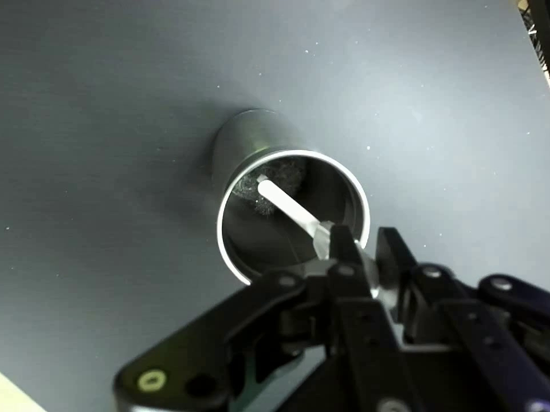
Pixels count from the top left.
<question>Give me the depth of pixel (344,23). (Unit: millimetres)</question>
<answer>422 millimetres</answer>
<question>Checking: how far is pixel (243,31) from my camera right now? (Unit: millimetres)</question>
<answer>413 millimetres</answer>
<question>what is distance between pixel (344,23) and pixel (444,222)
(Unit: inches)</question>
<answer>10.1 inches</answer>
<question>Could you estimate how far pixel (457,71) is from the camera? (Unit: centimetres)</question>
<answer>45.0 centimetres</answer>
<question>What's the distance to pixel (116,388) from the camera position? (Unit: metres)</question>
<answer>0.080 metres</answer>
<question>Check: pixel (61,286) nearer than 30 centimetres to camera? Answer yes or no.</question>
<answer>No</answer>
